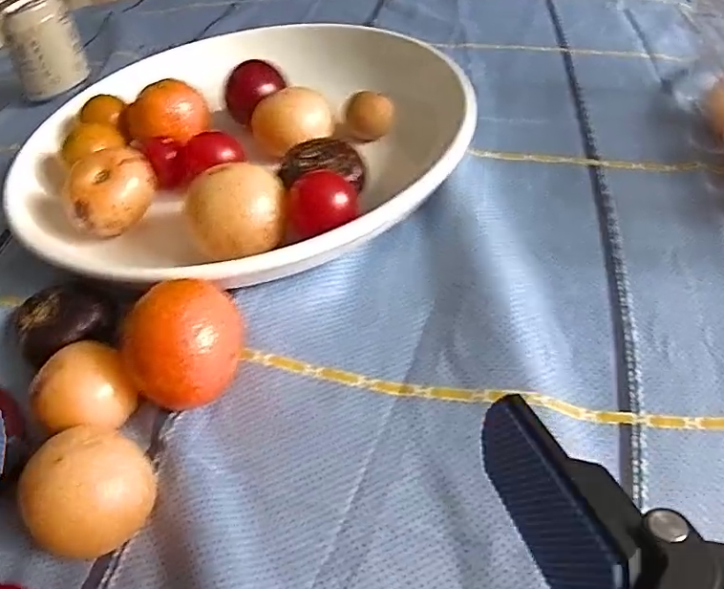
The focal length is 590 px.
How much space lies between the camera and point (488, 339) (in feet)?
0.728

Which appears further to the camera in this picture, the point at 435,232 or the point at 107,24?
the point at 107,24

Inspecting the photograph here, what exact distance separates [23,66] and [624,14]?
545 millimetres

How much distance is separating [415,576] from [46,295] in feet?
0.625

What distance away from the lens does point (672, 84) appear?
35.7 cm

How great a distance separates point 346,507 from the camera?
0.590 ft

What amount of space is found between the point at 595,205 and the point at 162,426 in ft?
0.729

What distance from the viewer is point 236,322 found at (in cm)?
20.0

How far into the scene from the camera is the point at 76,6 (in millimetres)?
1331

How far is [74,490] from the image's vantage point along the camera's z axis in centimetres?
15.5

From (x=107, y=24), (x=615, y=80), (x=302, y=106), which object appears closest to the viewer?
(x=302, y=106)

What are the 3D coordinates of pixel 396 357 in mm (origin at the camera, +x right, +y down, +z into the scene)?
(13, 24, 221)

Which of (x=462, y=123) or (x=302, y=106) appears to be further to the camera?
(x=302, y=106)

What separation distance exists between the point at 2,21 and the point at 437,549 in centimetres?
50.5

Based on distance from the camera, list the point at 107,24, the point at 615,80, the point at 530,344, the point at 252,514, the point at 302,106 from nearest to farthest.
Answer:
1. the point at 252,514
2. the point at 530,344
3. the point at 302,106
4. the point at 615,80
5. the point at 107,24

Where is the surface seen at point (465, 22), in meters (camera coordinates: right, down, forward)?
(0.097, -0.228, 0.462)

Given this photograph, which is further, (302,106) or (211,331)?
(302,106)

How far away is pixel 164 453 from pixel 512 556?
0.123m

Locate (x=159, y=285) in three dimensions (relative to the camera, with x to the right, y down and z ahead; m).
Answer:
(-0.073, -0.003, 0.202)

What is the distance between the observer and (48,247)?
23.3 cm

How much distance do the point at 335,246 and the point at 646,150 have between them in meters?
0.205

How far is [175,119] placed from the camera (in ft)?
0.995

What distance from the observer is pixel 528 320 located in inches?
8.95
